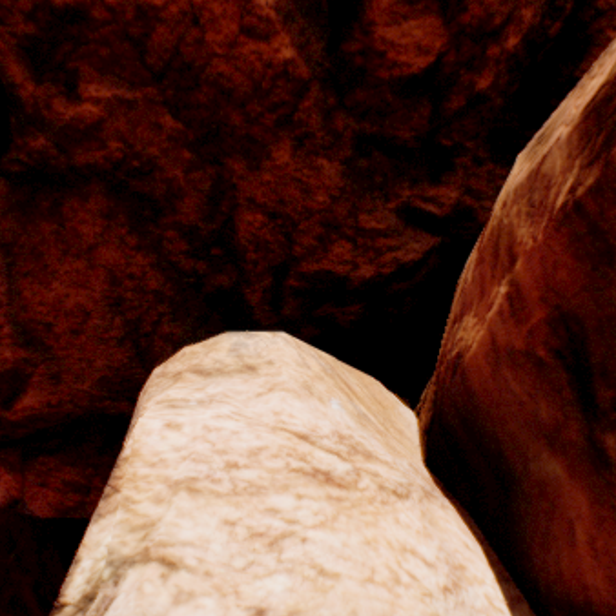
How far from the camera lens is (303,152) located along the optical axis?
5.37m

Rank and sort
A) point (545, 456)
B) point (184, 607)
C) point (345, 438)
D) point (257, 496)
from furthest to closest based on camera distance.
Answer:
point (345, 438)
point (545, 456)
point (257, 496)
point (184, 607)

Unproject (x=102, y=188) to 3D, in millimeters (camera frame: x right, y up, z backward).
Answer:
(-1937, 1107, -5368)

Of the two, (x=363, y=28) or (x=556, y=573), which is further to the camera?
(x=363, y=28)

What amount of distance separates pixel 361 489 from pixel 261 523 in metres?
0.72

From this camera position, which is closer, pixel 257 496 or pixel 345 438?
pixel 257 496

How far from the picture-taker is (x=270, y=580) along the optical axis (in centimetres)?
246

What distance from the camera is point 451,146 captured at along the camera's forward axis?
588 centimetres

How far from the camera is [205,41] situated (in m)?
4.39

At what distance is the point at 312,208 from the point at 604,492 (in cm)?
351

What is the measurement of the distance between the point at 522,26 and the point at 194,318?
4009 mm

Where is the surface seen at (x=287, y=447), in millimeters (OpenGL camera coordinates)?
(-127, -762, -3136)

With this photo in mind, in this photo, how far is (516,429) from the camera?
137 inches

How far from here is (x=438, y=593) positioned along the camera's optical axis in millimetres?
2863

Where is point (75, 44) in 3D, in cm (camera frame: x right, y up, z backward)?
(-178, 198, -438)

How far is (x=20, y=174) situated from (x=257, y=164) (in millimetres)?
2202

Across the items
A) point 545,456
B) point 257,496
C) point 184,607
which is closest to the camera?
point 184,607

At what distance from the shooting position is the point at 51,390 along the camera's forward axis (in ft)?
18.9

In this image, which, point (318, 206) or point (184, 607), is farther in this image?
point (318, 206)

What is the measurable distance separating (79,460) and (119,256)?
255cm

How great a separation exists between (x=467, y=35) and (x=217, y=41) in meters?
2.11

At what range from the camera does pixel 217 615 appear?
228cm

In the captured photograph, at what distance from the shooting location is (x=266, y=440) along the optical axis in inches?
123
